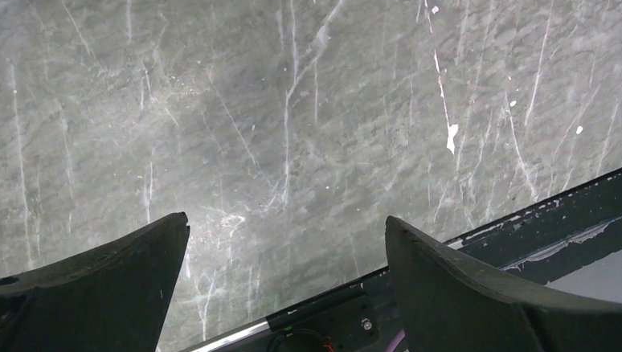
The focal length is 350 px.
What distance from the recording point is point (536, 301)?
6.3 cm

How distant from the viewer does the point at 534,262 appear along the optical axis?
458mm

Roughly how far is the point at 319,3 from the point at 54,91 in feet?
0.807

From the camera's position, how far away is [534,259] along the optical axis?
0.457 m

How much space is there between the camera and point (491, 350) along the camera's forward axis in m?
0.068

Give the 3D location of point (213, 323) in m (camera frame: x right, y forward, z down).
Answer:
(-0.107, 0.371, 0.161)

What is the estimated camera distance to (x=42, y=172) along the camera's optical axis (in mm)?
297

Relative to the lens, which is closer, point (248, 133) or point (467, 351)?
point (467, 351)

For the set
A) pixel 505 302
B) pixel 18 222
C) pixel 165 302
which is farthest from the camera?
pixel 18 222

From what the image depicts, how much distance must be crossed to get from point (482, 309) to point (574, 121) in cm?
46.5

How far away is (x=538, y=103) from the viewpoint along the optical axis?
409mm

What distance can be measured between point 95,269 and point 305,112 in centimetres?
27.9

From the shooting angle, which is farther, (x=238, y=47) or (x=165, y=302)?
(x=238, y=47)

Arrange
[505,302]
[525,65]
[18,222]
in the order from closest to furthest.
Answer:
[505,302] < [18,222] < [525,65]

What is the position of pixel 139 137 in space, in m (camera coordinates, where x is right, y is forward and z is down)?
(-0.157, 0.311, -0.036)

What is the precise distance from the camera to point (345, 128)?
0.358 metres

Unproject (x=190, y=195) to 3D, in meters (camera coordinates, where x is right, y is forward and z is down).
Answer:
(-0.117, 0.334, 0.019)

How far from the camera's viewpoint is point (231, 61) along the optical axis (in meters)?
0.316

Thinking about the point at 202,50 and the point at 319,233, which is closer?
the point at 202,50

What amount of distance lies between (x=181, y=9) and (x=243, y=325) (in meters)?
0.324

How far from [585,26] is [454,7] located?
6.67 inches

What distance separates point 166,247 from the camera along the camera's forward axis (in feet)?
0.411

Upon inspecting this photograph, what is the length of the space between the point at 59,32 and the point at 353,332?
0.419 metres
